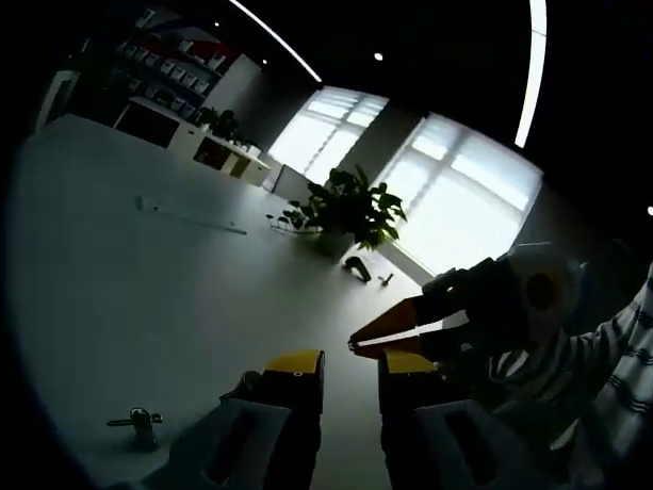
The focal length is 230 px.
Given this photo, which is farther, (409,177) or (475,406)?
(409,177)

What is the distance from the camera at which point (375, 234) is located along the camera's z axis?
2.936 ft

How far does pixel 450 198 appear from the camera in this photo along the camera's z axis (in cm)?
224.6

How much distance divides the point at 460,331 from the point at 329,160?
342.9 centimetres

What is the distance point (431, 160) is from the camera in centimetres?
242.0

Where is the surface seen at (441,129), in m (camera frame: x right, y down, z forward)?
(1.456, -1.532, 2.394)

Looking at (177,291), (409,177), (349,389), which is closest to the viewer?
(177,291)

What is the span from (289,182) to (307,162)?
2017 millimetres

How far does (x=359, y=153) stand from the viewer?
2903mm

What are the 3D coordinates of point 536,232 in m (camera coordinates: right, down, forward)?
(2.200, -0.157, 1.620)

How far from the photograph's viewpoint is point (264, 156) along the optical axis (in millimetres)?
4099

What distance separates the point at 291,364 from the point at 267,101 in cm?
582.3

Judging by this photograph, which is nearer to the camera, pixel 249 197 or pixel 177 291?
pixel 177 291

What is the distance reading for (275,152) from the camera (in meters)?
3.988

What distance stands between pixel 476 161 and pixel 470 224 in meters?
0.804

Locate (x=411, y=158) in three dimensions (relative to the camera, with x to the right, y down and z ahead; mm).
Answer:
(1054, -1110, 2567)

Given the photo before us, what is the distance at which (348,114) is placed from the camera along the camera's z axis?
129.45 inches

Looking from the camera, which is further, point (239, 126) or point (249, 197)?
point (239, 126)

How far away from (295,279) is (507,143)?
290.8cm

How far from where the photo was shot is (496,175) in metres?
1.966

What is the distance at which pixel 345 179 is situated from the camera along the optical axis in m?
0.847

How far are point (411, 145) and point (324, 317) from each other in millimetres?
2818

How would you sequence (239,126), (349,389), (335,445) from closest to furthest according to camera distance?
(335,445)
(349,389)
(239,126)
